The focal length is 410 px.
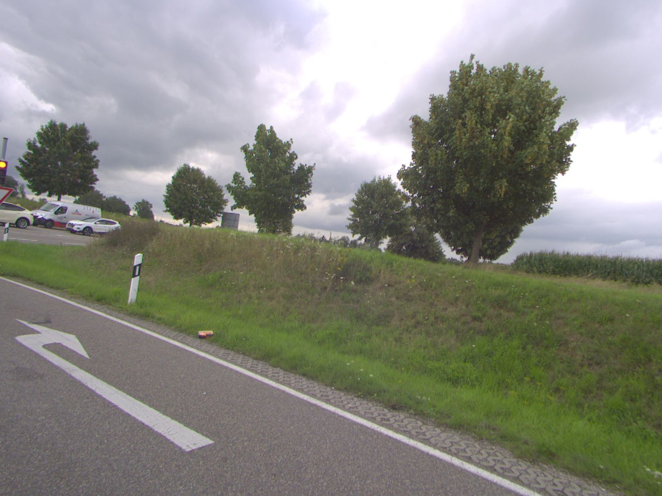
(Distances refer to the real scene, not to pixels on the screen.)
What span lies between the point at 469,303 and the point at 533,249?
2345cm

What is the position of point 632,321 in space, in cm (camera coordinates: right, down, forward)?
(460, 108, 595)

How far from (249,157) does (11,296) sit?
15.0m

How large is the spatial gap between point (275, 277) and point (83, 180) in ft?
155

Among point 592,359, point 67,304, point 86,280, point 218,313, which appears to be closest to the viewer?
point 592,359

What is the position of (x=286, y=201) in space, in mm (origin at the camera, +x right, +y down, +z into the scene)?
(-2180, -2177, 20358)

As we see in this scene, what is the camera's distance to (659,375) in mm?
5106

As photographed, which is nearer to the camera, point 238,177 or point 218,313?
point 218,313

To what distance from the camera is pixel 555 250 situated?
27.8 meters

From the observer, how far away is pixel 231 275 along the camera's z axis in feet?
37.3

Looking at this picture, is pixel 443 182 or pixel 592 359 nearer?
pixel 592 359

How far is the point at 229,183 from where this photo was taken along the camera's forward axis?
2087 cm

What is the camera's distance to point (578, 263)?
2360 cm

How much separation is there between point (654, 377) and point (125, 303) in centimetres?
898

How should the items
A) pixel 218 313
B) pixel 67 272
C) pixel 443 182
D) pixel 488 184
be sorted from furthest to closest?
1. pixel 443 182
2. pixel 488 184
3. pixel 67 272
4. pixel 218 313

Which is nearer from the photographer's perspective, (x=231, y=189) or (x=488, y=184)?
(x=488, y=184)

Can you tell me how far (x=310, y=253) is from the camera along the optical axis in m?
11.4

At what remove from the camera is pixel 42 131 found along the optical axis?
47372mm

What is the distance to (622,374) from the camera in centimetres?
525

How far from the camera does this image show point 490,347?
6.22 m

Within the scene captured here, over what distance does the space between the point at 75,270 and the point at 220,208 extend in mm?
52091

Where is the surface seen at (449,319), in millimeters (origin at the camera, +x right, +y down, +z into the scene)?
(2184, 1271, 7356)

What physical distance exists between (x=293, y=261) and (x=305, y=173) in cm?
1216
